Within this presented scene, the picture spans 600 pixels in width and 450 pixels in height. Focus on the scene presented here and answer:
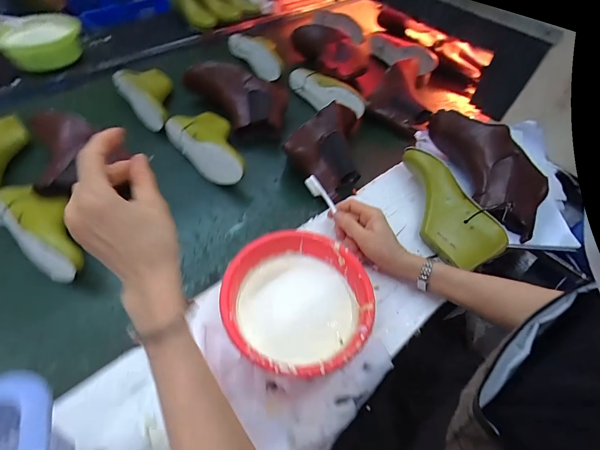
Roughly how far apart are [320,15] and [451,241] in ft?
3.72

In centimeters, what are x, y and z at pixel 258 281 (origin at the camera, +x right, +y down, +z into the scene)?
(-5.9, 8.0, 45.9)

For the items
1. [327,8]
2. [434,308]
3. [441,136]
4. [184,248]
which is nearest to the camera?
[434,308]

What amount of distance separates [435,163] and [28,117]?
933mm

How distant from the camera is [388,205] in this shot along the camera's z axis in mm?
614

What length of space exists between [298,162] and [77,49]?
0.65m

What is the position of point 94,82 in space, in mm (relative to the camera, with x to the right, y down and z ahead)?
(-561, -391, 886)

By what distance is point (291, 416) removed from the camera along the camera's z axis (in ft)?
1.27

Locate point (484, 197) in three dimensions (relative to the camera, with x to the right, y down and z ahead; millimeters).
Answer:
(336, -49, 588)

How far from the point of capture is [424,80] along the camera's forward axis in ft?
3.16

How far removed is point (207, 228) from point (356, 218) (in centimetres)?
27.0

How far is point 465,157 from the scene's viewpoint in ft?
2.12

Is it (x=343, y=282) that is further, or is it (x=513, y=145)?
(x=513, y=145)

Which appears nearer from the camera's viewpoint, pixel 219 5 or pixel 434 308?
pixel 434 308

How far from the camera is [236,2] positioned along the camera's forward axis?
105.3 centimetres

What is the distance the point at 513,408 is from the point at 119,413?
40.2cm

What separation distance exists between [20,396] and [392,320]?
0.43m

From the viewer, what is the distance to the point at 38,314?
487mm

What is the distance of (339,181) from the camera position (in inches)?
24.88

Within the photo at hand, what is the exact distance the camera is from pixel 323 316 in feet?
1.48

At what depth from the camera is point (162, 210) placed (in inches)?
12.06

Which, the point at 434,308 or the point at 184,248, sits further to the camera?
the point at 184,248

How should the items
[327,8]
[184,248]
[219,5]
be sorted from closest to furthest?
1. [184,248]
2. [219,5]
3. [327,8]
